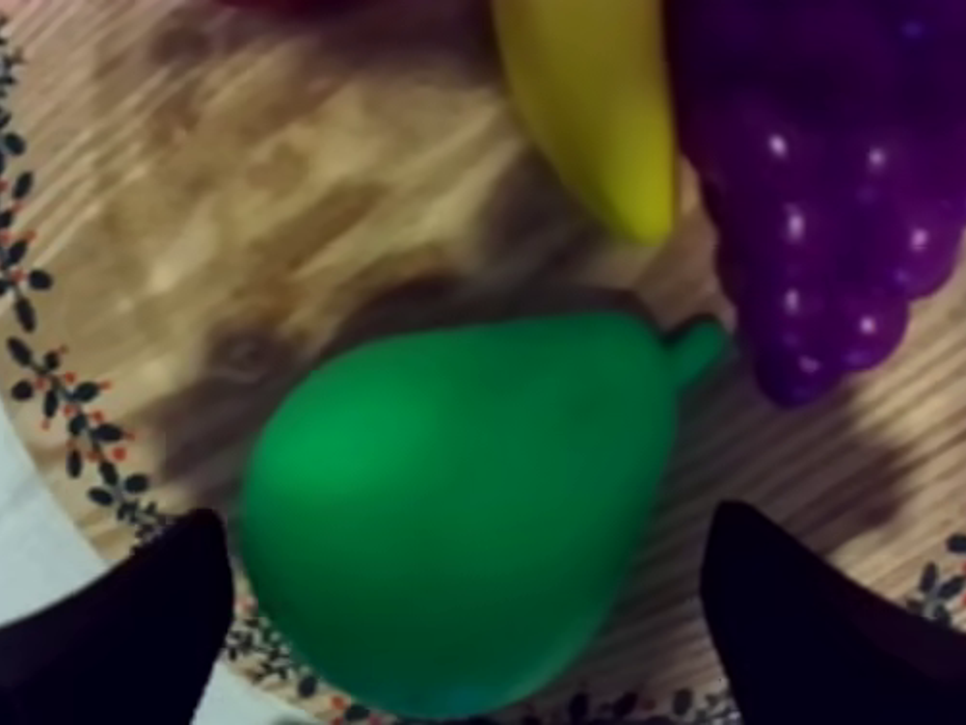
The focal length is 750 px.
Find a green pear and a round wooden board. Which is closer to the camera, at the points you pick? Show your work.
Green pear: at (457, 461), depth ≈ 10.3 cm
Round wooden board: at (228, 166), depth ≈ 14.4 cm
Depths: 10.3 < 14.4
Answer: green pear
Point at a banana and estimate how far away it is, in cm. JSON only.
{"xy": [585, 64], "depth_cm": 10.6}
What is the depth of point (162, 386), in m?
0.154
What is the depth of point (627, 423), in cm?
11.4
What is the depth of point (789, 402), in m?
0.124
